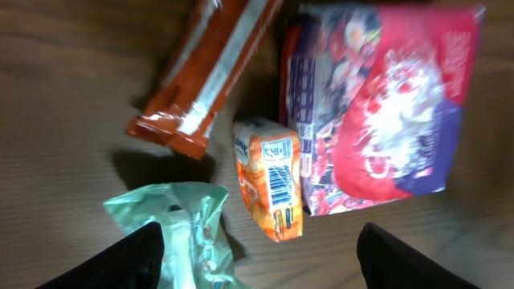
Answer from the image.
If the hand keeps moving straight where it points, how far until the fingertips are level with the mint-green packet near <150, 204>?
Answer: Looks like 5.6 cm.
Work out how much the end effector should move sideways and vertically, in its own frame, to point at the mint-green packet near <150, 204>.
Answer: Go 6.6 cm to the left and 3.1 cm down.
